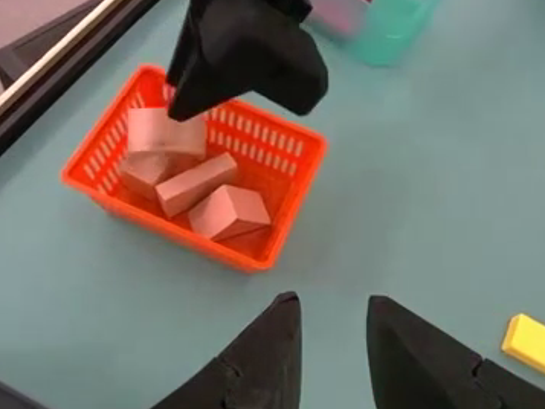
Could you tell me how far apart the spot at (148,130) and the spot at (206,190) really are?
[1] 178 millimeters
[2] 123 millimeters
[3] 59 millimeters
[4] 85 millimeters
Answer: [3]
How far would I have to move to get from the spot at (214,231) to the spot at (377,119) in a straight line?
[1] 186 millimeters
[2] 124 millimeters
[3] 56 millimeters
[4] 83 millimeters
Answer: [1]
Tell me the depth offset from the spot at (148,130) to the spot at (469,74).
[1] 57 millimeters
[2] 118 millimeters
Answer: [2]
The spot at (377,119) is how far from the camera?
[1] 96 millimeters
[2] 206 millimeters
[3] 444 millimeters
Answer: [3]
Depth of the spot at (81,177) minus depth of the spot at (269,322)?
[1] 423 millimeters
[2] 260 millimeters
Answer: [2]
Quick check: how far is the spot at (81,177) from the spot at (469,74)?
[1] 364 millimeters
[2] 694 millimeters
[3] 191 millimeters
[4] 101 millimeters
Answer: [1]
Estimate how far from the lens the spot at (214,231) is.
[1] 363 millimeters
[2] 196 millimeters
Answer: [1]
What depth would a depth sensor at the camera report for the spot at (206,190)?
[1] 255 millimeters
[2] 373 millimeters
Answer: [2]
